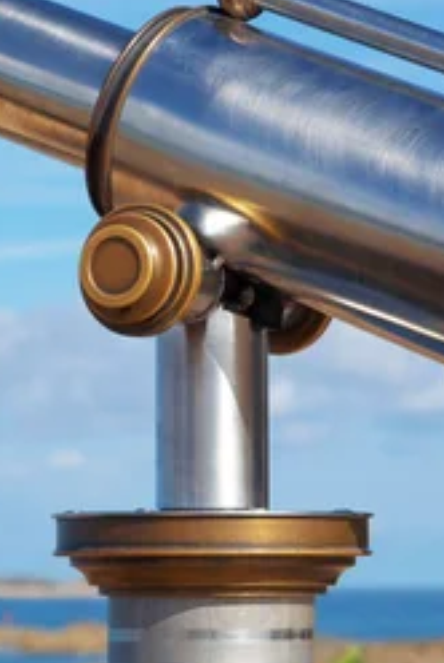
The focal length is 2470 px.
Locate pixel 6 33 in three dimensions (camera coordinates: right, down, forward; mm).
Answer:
(-209, -290, 2394)

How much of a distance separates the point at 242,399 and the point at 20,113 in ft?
1.24

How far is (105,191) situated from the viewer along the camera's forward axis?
233 centimetres

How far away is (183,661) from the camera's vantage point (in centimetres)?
219

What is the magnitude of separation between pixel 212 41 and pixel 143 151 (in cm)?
14

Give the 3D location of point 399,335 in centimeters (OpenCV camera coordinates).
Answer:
(16, 0, 221)

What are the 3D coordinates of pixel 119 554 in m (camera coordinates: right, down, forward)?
(-0.09, 0.20, 2.19)

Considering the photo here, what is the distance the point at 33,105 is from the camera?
2.38 meters

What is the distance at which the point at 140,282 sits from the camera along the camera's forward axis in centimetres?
211

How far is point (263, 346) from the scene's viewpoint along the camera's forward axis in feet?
7.50

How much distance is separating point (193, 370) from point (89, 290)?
0.47 ft

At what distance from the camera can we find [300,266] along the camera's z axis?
7.23ft

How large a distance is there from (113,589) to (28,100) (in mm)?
488

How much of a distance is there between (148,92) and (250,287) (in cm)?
21

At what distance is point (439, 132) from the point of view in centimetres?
219

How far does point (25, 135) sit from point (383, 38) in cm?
37

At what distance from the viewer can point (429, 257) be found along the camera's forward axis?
213 centimetres

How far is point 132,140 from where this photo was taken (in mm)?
2287
